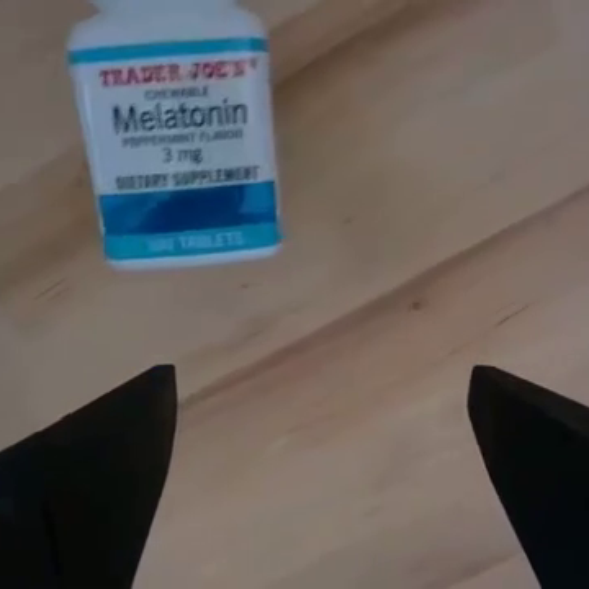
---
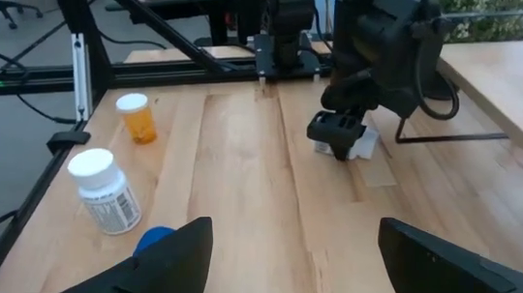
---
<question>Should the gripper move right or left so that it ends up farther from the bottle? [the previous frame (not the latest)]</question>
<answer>right</answer>
